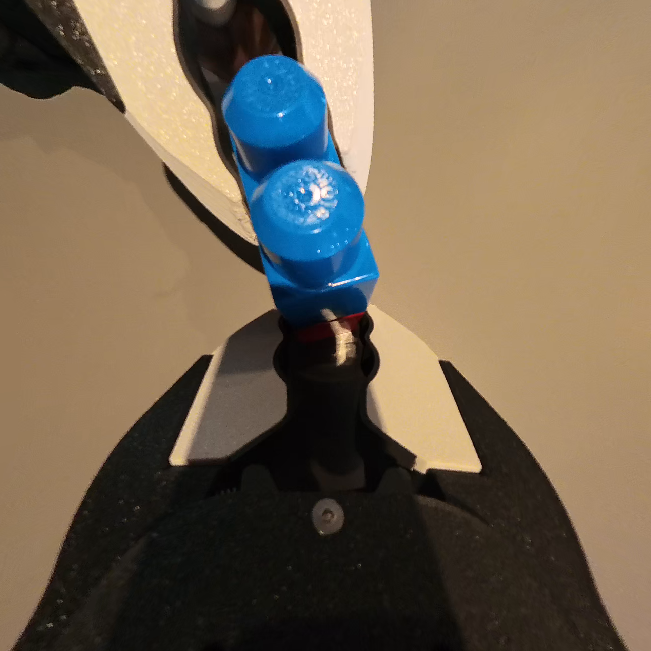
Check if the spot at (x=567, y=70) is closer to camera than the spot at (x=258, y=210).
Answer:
No
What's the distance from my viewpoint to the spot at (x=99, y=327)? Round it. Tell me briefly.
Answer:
About 6 inches.
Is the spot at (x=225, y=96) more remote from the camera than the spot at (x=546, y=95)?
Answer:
No
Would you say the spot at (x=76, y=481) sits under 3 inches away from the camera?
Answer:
No
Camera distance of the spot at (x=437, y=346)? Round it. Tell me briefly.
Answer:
6 inches.
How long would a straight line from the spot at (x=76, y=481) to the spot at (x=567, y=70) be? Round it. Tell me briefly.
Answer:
approx 15 inches
